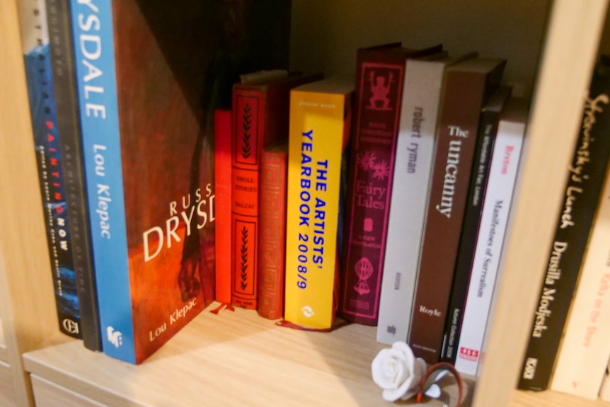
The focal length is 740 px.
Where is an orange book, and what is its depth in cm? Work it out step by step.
Position in the image: (245, 171)
Endpoints: (237, 305), (265, 80)
Span in the image = √((265 − 237)² + (305 − 80)²) = 227 px
True span ≈ 19.5 cm
Distance from the camera = focal length × true span ÷ span in the image = 740 × 19.5 ÷ 227 = 63.6 cm
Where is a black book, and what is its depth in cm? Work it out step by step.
Position in the image: (470, 220)
Endpoints: (445, 360), (498, 88)
Span in the image = √((498 − 445)² + (360 − 88)²) = 277 px
True span ≈ 21.5 cm
Distance from the camera = focal length × true span ÷ span in the image = 740 × 21.5 ÷ 277 = 57.4 cm
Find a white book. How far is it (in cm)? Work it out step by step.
Position in the image: (409, 193)
Endpoints: (390, 342), (426, 61)
Span in the image = √((426 − 390)² + (342 − 61)²) = 283 px
True span ≈ 22.5 cm
Distance from the camera = focal length × true span ÷ span in the image = 740 × 22.5 ÷ 283 = 58.8 cm
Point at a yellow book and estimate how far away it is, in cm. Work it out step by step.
Position in the image: (315, 199)
Endpoints: (307, 327), (322, 81)
Span in the image = √((322 − 307)² + (327 − 81)²) = 246 px
True span ≈ 20.6 cm
Distance from the camera = focal length × true span ÷ span in the image = 740 × 20.6 ÷ 246 = 62.0 cm
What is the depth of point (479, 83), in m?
0.537
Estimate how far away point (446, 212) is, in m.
0.572
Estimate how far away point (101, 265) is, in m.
0.577
